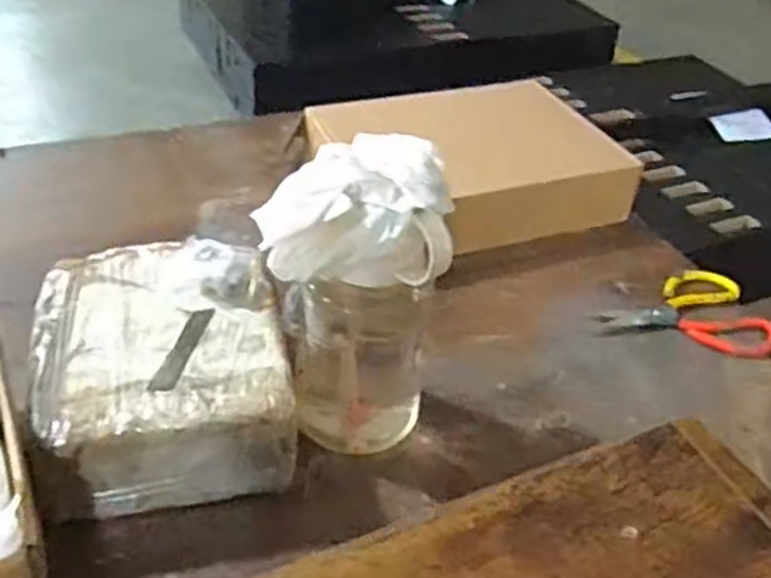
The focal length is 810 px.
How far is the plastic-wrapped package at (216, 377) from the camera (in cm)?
69.5
